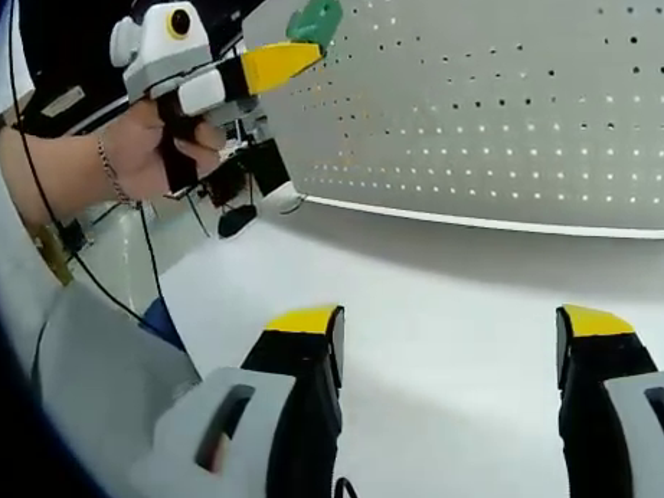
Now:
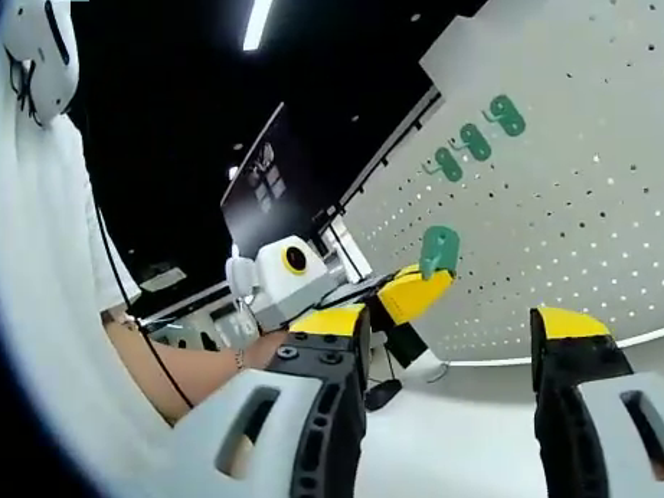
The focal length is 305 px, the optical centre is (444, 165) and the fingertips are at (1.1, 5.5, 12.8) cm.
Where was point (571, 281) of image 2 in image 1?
[447, 156]
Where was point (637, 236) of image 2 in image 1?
[528, 140]
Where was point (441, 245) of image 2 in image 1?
[321, 16]
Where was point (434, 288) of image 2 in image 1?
[299, 59]
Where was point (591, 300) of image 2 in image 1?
[461, 182]
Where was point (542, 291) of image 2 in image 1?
[418, 155]
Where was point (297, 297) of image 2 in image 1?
[169, 61]
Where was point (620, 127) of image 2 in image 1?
[553, 23]
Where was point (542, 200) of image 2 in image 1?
[447, 64]
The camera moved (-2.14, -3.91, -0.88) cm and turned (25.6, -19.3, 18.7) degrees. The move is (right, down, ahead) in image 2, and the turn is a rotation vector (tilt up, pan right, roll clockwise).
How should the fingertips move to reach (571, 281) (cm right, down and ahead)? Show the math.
Same point in image 1: (447, 156)
Lens distortion: too large to triangulate
Depth ≈ 31.2 cm
Right of the camera ≈ 14.5 cm
Down from the camera ≈ 13.3 cm
From the fingertips = (right, down, depth) - fingertips = (14.5, 13.3, 31.2) - (1.1, 5.5, 12.8) = (13.4, 7.8, 18.4) cm
If I closed now, would that point be between the fingertips? no
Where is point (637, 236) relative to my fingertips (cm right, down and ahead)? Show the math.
Same point in image 1: (528, 140)
Lens distortion: too large to triangulate
Depth ≈ 25.3 cm
Right of the camera ≈ 19.1 cm
Down from the camera ≈ 7.0 cm
From the fingertips = (right, down, depth) - fingertips = (19.1, 7.0, 25.3) - (1.1, 5.5, 12.8) = (18.0, 1.5, 12.5) cm
If I closed now, would that point be between the fingertips? no
